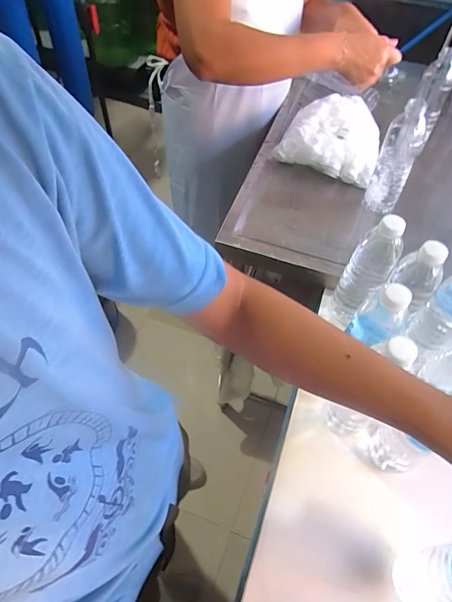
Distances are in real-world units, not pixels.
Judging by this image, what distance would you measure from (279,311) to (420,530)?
36.1 centimetres

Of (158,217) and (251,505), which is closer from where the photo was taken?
(158,217)

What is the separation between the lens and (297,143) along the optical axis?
2.678ft

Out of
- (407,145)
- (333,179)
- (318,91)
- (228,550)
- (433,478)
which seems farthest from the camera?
(228,550)

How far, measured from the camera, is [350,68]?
70.3 centimetres

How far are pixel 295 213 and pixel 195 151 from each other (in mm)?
353

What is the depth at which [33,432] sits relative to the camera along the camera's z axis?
9.77 inches

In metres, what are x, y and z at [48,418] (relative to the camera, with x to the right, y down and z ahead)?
(-0.112, 0.074, 0.252)

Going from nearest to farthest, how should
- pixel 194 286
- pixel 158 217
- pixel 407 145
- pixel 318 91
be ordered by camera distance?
1. pixel 158 217
2. pixel 194 286
3. pixel 407 145
4. pixel 318 91

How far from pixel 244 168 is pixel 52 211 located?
0.839 metres

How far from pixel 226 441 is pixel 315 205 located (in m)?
0.939

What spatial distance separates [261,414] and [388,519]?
3.093 feet

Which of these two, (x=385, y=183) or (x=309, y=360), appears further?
(x=385, y=183)

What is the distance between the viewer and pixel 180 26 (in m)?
0.659

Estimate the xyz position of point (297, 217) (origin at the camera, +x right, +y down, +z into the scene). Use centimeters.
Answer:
(13.7, -16.0, 76.3)

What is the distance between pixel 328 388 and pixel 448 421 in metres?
0.091

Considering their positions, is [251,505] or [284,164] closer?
[284,164]

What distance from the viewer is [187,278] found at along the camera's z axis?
0.999ft

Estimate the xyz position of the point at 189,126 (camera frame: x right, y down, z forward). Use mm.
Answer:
(-87, -413, 941)

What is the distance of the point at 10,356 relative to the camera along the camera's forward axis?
0.693 ft

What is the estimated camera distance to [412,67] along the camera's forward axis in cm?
111.1

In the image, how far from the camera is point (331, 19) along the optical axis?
844 millimetres

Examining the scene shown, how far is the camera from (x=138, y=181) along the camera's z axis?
0.270 meters
